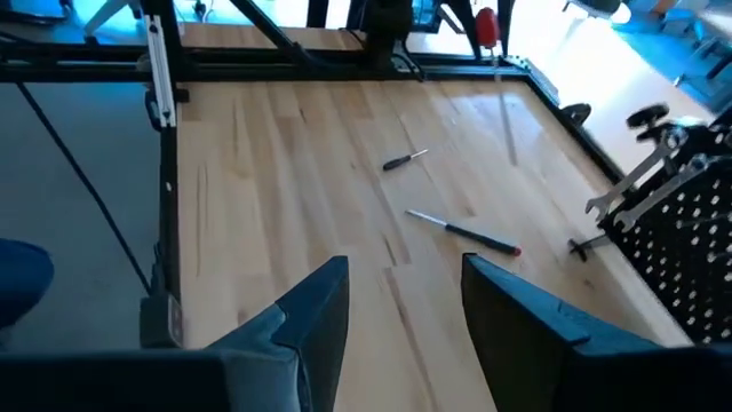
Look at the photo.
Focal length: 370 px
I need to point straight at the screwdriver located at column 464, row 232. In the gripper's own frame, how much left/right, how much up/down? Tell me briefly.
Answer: Move 11.9 cm to the right and 16.5 cm down.
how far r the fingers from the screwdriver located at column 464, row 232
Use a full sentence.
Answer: The distance from the fingertips to the screwdriver located at column 464, row 232 is 43.5 cm.
